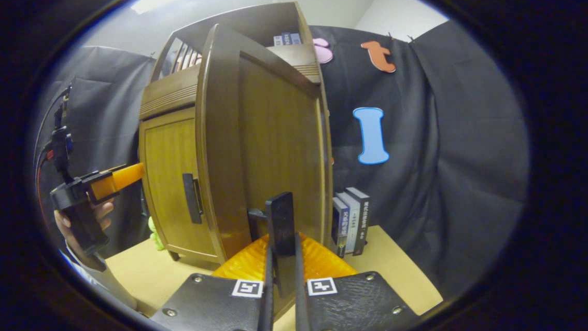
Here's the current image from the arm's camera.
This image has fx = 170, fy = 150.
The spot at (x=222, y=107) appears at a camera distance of 4 inches.
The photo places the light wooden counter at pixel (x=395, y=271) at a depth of 14 inches.
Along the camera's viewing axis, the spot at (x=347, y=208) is 19 inches out.
